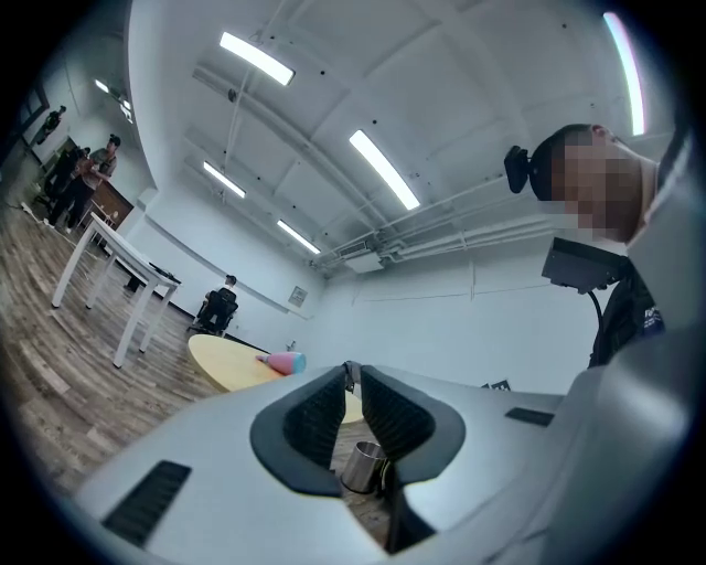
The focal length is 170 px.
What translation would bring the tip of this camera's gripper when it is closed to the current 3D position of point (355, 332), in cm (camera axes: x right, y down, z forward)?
(8.5, 140.3, 456.4)

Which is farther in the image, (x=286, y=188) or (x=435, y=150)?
(x=286, y=188)

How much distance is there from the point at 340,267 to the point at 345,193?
11.322 feet

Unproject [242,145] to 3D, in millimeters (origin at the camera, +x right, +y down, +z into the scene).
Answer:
(-3210, -3998, 3500)

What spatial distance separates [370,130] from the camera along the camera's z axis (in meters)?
2.717

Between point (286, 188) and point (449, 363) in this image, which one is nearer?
point (449, 363)

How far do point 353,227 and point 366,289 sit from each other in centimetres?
205.3

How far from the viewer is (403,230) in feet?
15.321

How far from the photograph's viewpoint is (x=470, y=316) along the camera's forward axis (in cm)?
272.6

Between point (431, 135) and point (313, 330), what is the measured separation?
22.559 feet

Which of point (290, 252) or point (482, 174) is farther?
point (290, 252)

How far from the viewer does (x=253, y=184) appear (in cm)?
451.5

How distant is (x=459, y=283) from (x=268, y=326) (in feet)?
21.315

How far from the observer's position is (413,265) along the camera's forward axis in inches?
178.42

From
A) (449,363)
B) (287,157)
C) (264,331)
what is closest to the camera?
(449,363)

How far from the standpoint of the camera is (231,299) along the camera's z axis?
11.639ft

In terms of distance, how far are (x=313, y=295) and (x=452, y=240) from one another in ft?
19.469

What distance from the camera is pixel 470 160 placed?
247.4 cm

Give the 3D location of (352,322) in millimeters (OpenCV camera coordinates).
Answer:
(-2, 1249, 5024)

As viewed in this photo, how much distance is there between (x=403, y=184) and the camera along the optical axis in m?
2.523

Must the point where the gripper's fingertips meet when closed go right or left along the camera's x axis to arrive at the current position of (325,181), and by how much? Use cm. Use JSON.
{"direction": "left", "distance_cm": 66.8}

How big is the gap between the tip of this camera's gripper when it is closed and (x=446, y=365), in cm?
331.3

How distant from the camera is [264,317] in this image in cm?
600.1

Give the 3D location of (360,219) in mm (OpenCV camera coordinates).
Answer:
(213, -1765, 4477)

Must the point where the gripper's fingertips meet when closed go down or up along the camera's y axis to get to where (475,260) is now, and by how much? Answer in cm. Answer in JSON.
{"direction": "up", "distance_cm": 52.2}

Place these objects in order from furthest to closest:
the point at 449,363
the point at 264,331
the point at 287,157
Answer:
1. the point at 264,331
2. the point at 287,157
3. the point at 449,363

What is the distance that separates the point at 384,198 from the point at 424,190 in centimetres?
101.7
